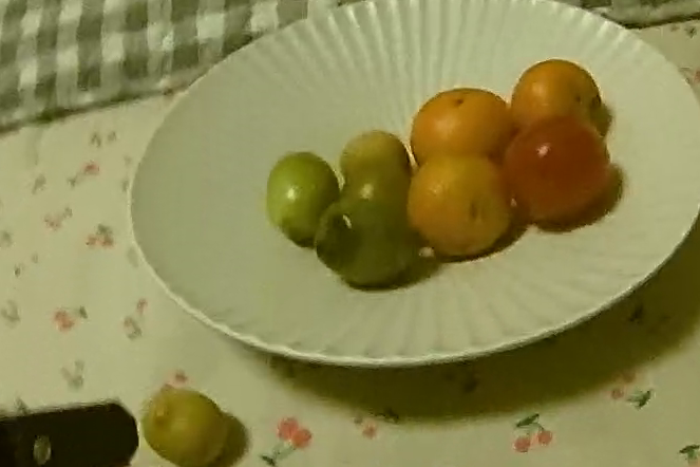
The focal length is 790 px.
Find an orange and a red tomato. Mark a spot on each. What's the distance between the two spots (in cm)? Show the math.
Orange: pixel (456, 203), depth ≈ 25.1 cm
Red tomato: pixel (555, 164), depth ≈ 23.6 cm
Offset in the image plane ≈ 3.1 cm
Depth offset = 25.1 - 23.6 = 1.5 cm
Total distance = sqrt(offset in the image plane^2 + depth offset^2) = sqrt(3.1^2 + 1.5^2) = 3.4 cm
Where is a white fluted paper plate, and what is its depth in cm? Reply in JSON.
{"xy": [351, 69], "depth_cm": 33.2}
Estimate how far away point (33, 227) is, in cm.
37.4
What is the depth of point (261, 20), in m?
0.385
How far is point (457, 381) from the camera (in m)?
0.238
